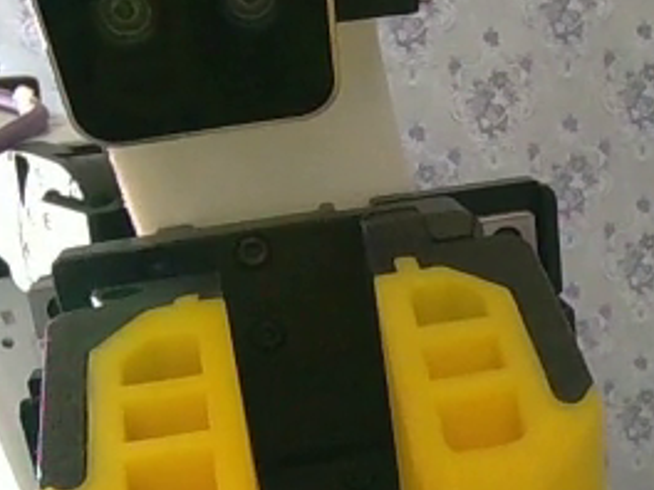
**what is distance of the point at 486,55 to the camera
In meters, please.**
I'd estimate 0.71 meters.

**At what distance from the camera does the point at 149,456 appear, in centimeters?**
12 centimeters, roughly.

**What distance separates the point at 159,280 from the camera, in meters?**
It's 0.16 meters away.

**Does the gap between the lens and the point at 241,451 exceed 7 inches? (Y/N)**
N

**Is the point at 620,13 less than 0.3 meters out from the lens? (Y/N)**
N

